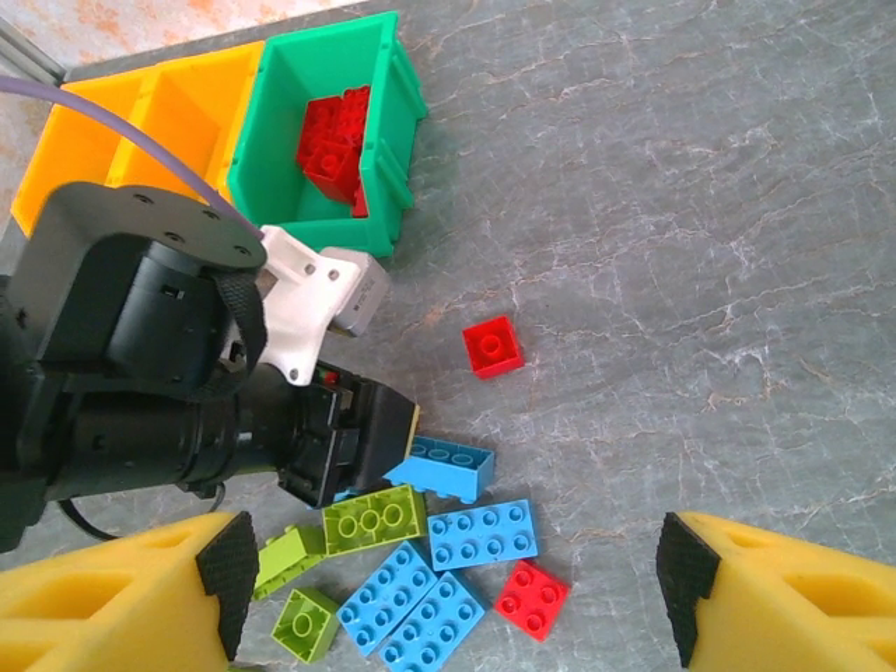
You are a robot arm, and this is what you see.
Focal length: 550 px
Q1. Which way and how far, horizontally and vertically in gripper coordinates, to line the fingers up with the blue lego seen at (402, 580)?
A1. In the gripper frame, pointing the fingers straight at the blue lego seen at (402, 580) calls for a shift of 3.2 cm to the left and 20.9 cm down.

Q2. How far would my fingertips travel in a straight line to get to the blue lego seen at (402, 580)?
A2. The blue lego seen at (402, 580) is 26.7 cm away.

